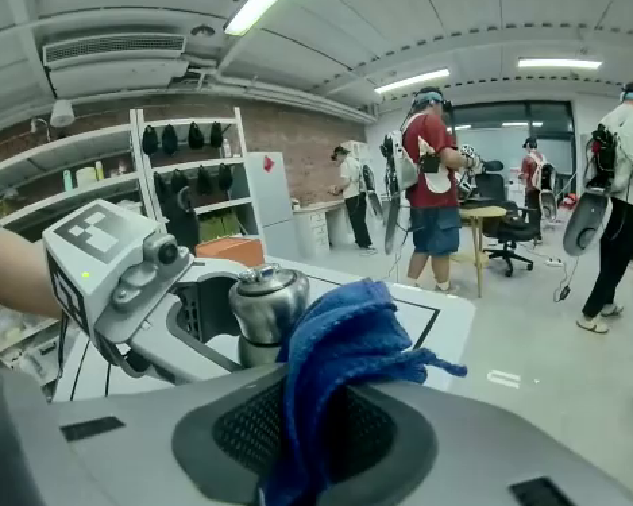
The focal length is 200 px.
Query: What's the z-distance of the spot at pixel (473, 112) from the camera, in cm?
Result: About 320 centimetres
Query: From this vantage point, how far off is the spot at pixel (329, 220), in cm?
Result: About 353 centimetres
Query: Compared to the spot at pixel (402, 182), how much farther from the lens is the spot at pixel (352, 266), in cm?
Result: About 141 centimetres
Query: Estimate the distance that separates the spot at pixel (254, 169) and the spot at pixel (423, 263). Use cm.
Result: About 193 centimetres
